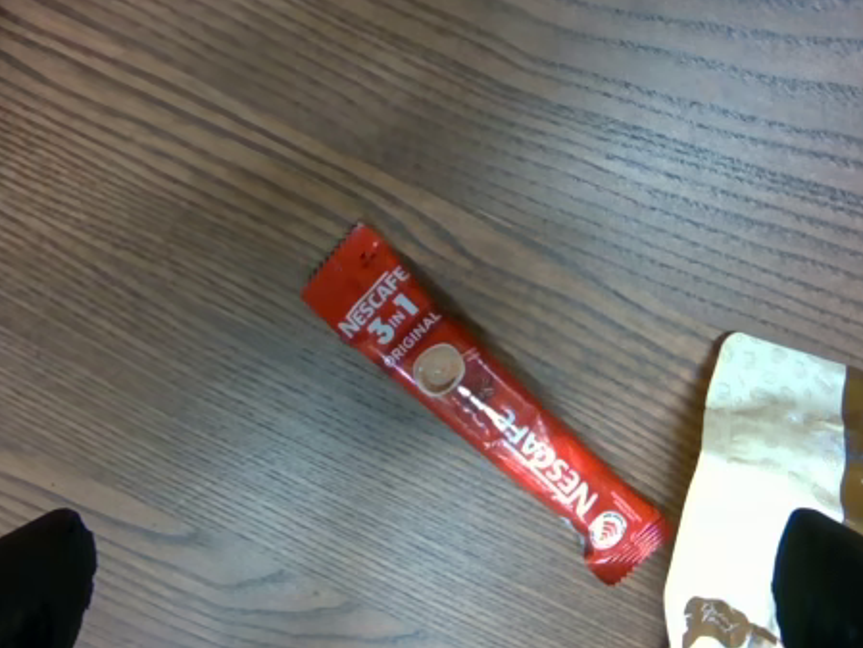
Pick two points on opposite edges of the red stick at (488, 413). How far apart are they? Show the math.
True size ≈ 15.6 cm
Edges: (329, 255), (639, 563)
Size in pixels = √((639 − 329)² + (563 − 255)²) = 437 px
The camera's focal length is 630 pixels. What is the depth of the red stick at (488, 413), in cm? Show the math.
Depth = focal length × true size ÷ size in pixels = 630 × 15.6 ÷ 437 = 22.5 cm
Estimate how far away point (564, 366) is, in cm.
21.8
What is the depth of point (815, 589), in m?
0.082
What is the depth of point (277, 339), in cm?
22.5
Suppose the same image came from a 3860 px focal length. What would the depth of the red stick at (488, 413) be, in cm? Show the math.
Depth = focal length × true size ÷ size in pixels = 3860 × 15.6 ÷ 437 = 137.8 cm
